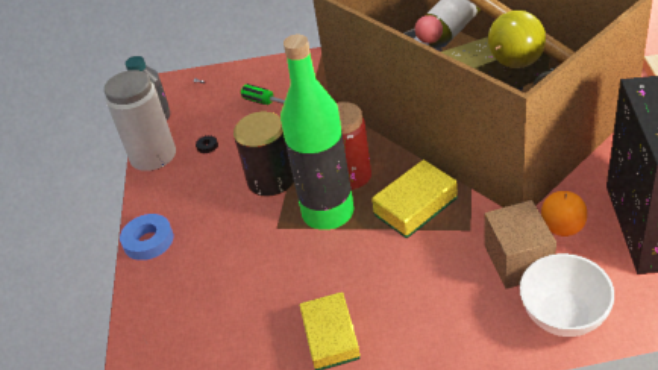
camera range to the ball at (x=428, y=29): 47.7 inches
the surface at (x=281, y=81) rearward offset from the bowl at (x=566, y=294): 15.7 inches
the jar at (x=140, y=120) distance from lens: 48.8 inches
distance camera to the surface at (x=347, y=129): 44.9 inches
